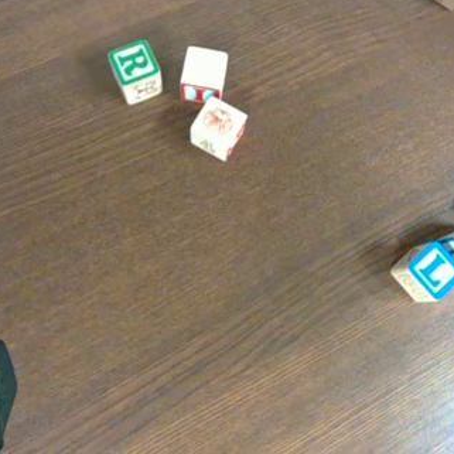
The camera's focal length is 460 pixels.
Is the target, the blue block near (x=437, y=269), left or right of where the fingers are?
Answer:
Right
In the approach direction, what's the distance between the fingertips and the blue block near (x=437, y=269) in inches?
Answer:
7.4 in
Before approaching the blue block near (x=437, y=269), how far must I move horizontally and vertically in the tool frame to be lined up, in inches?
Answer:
5.2 in to the right, 4.2 in down
